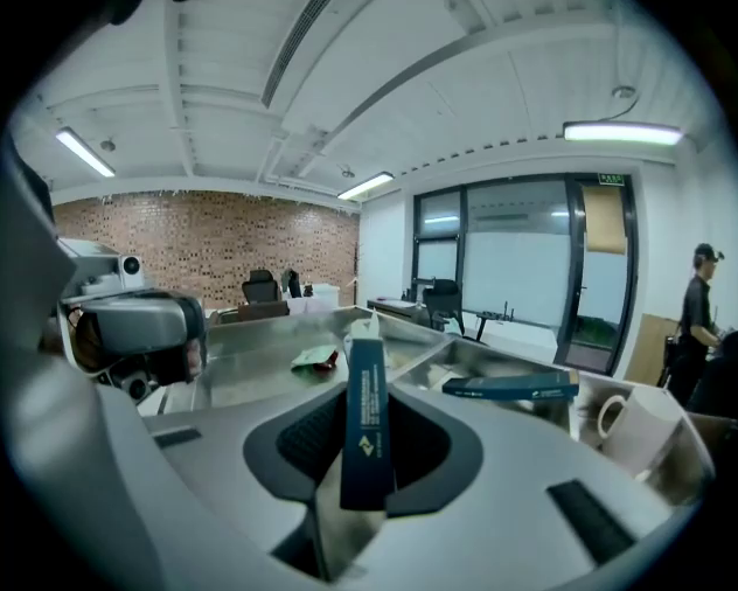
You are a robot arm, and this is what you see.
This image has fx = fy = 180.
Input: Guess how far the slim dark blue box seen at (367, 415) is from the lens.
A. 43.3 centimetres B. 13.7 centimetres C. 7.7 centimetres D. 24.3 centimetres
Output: C
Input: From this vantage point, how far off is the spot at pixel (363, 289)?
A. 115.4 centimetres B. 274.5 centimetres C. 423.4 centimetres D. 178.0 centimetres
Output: C
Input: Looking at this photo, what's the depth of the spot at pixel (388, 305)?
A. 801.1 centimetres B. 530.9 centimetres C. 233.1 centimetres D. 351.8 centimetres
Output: C
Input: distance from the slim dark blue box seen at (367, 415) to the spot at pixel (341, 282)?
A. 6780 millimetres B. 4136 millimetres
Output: B
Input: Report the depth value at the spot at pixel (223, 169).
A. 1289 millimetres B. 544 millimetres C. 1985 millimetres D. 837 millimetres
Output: C
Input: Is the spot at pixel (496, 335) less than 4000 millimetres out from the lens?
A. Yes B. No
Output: A
